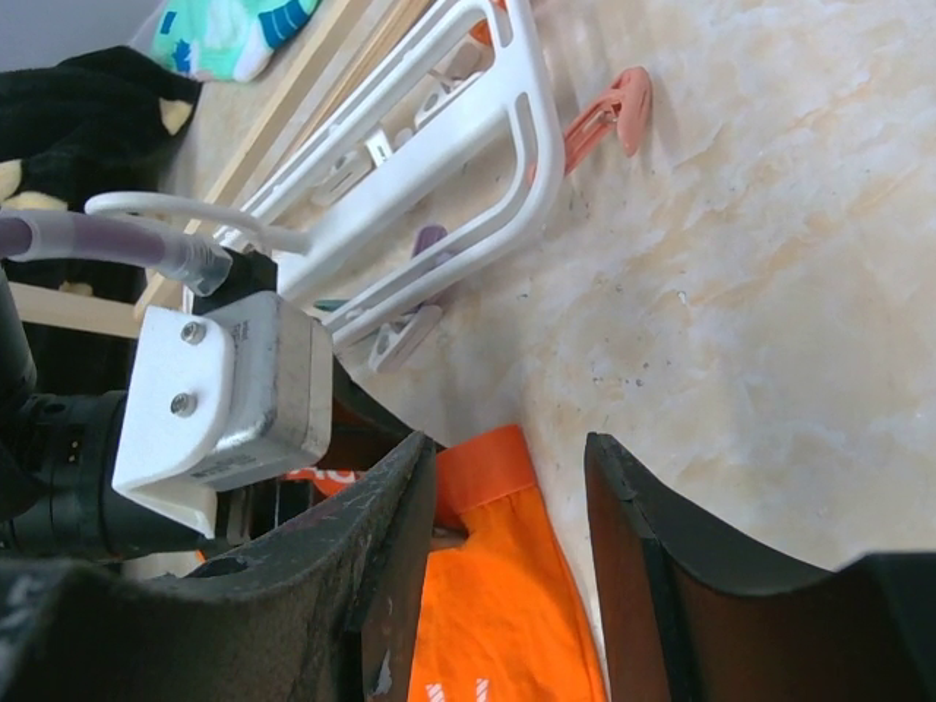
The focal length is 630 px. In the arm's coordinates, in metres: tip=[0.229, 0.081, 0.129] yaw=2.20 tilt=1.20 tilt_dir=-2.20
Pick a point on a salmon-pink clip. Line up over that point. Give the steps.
Salmon-pink clip: at (617, 110)
Going straight down, the gripper lands at: (715, 464)
Error right in the image ≈ -0.024 m
Error up in the image ≈ 0.149 m
Image right, in the arm's axes = (cos(yaw), sin(yaw)) = (cos(2.20), sin(2.20)) = (-0.589, 0.808)
Image up, in the arm's axes = (-sin(yaw), cos(yaw)) = (-0.808, -0.589)
Move = error right × image right + error up × image up = -0.024 × (-0.589, 0.808) + 0.149 × (-0.808, -0.589) = (-0.106, -0.107) m
Target = tip + move = (0.229, 0.081) + (-0.106, -0.107) = (0.123, -0.026) m
Length of the move = √((-0.106)² + (-0.107)²) = 0.151 m
Already lined up (within 0.02 m)? 0.151 ≥ 0.02, so no
